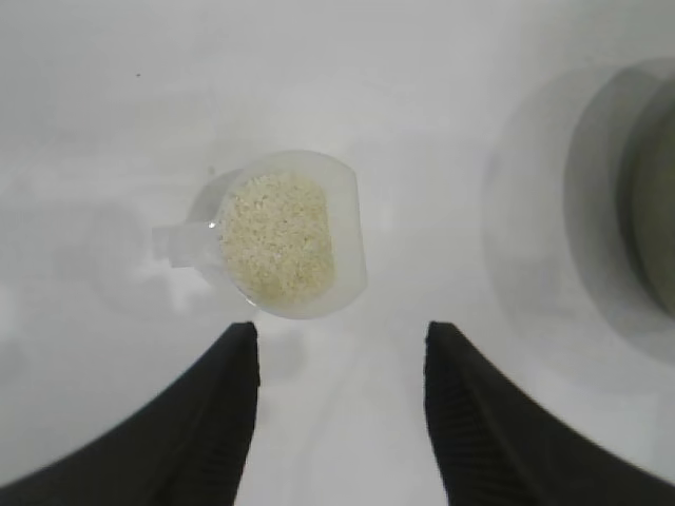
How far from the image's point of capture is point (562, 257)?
13.63 inches

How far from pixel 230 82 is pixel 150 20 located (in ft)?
0.16

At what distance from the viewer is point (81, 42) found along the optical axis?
273mm

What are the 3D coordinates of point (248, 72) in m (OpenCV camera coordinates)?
(-0.052, -0.091, 0.297)

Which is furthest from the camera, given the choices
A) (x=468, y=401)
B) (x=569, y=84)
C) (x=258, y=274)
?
(x=569, y=84)

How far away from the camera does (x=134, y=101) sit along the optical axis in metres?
0.28

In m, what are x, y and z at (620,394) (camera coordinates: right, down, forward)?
(0.174, 0.098, 0.346)

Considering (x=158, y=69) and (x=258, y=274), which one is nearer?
(x=258, y=274)

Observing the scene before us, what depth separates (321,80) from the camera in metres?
0.31

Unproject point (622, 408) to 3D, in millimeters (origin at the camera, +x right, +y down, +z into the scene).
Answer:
(175, 107, 345)

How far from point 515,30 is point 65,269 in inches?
11.86

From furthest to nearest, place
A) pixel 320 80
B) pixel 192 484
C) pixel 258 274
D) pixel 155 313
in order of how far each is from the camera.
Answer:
pixel 320 80, pixel 155 313, pixel 258 274, pixel 192 484

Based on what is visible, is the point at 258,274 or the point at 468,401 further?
the point at 258,274

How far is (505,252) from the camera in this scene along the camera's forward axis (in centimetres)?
33.7

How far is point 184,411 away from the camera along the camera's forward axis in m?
0.08

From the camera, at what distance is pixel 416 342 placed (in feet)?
1.03

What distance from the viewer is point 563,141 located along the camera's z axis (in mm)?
359

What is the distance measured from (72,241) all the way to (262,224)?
0.322 feet

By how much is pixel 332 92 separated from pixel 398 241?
0.09 metres

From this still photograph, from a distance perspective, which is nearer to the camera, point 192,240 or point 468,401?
point 468,401

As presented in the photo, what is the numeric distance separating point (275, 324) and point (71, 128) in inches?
5.54

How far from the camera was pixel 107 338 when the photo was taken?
0.865 feet

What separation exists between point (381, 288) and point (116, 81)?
17.6 cm
